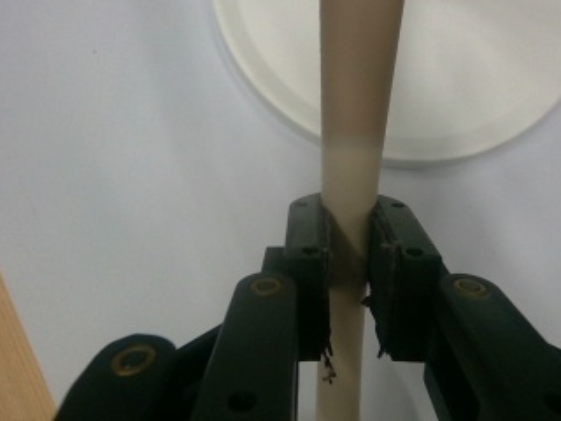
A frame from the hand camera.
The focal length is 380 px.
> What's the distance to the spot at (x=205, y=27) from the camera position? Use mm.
206
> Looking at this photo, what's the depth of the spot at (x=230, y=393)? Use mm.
50
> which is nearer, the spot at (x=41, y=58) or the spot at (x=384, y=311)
spot at (x=384, y=311)
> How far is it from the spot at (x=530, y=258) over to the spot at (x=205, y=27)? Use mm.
212
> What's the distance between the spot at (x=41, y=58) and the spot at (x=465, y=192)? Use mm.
233
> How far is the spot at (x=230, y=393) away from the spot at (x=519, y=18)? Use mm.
236
